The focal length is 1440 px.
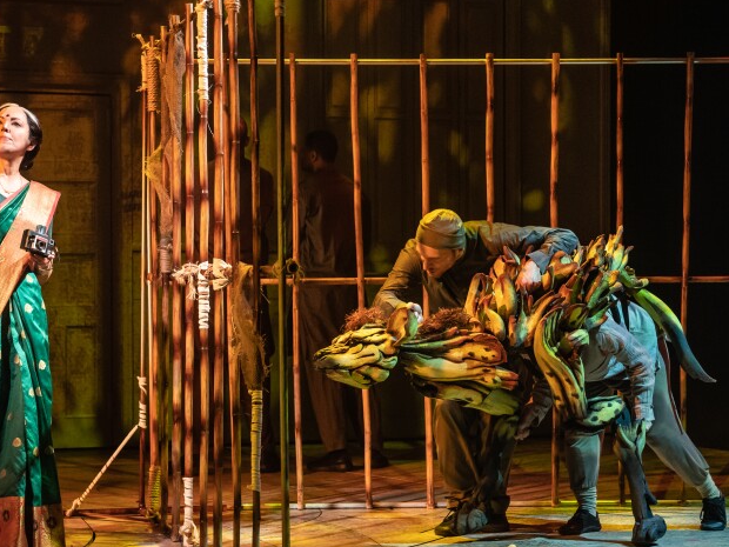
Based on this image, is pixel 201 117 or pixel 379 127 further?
pixel 379 127

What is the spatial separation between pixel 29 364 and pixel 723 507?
2.60 m

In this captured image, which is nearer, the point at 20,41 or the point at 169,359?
the point at 169,359

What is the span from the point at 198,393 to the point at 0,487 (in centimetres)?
79

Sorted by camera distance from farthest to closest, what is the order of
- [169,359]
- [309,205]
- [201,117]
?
[309,205], [169,359], [201,117]

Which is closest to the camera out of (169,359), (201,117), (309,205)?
(201,117)

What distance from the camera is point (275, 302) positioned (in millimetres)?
7715

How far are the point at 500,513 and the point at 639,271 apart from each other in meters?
3.18

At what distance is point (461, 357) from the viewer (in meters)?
4.79

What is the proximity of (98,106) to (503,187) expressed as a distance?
2325 millimetres

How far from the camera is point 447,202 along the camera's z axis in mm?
8099

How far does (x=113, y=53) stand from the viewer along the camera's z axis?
762cm

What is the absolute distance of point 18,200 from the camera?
465 centimetres

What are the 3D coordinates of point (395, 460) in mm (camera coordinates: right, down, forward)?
(161, 966, 7431)

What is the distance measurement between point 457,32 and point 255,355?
4.25 metres

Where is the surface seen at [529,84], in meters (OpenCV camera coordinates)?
(0.94, -1.08, 8.26)

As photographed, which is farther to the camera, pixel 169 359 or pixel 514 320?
pixel 169 359

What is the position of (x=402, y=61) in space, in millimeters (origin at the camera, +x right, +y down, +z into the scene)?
(159, -880, 5986)

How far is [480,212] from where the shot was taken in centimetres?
816

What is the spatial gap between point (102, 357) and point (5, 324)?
124 inches

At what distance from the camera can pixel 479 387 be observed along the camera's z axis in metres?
4.83

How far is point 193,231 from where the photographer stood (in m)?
4.72

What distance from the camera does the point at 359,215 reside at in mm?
5858
